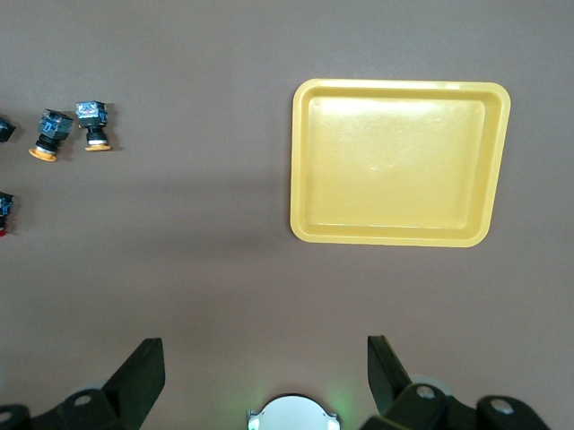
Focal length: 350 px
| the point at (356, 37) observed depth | 530 mm |
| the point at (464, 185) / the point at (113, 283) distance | 660 mm |
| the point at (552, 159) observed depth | 562 mm |
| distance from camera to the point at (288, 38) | 535 mm |
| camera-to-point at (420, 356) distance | 668 mm |
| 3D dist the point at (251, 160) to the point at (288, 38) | 200 mm |
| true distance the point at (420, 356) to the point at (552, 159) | 419 mm |
